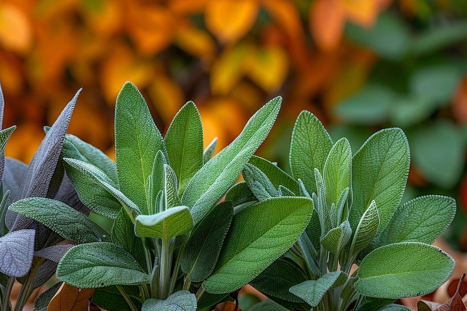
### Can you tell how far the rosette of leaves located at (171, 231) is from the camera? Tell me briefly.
The rosette of leaves located at (171, 231) sits about 0.499 m away.

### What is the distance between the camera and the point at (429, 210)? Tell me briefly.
0.556 m.

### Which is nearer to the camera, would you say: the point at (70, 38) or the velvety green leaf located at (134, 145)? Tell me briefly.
The velvety green leaf located at (134, 145) is in front.

